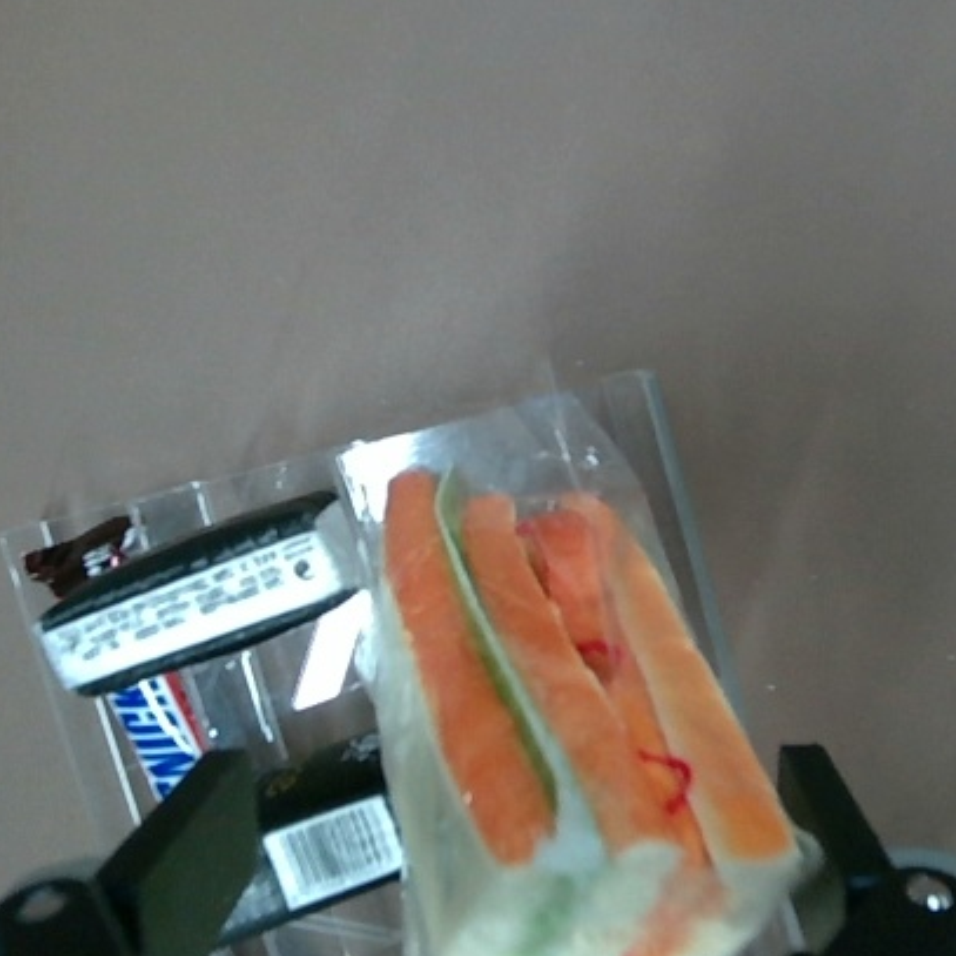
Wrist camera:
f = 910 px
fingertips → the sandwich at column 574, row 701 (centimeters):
2.8
